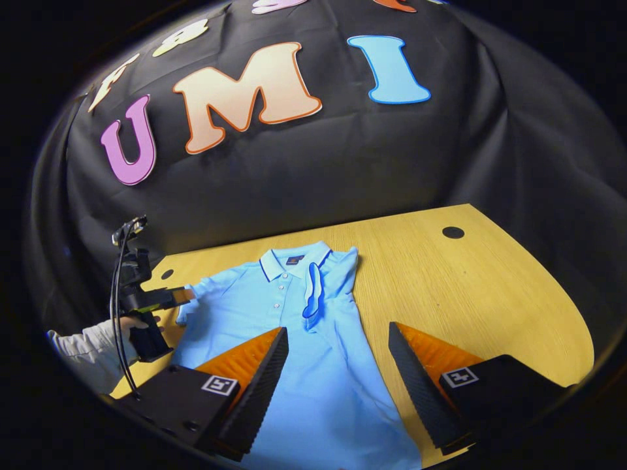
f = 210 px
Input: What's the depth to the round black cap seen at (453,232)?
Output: 42.2 cm, roughly.
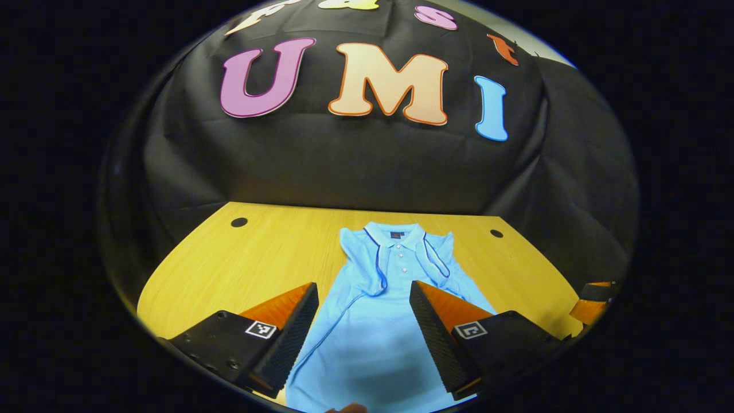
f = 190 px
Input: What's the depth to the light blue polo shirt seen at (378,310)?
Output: 25.0 cm, roughly.
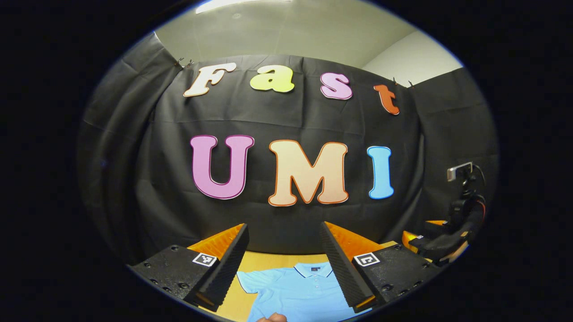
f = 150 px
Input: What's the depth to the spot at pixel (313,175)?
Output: 56.2 cm, roughly.
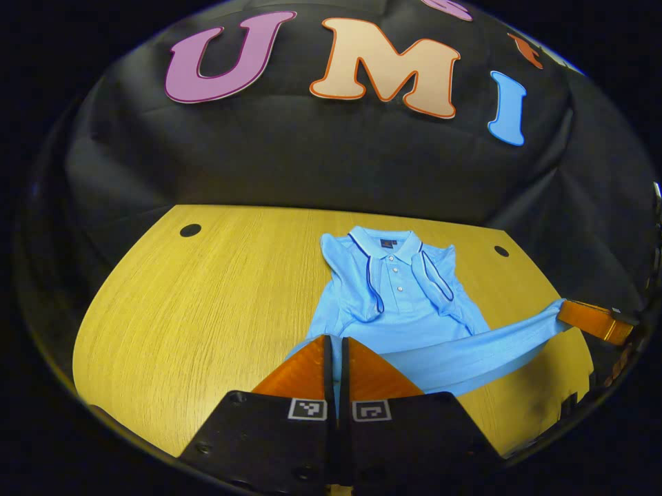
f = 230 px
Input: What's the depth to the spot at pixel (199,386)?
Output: 17.9 cm, roughly.
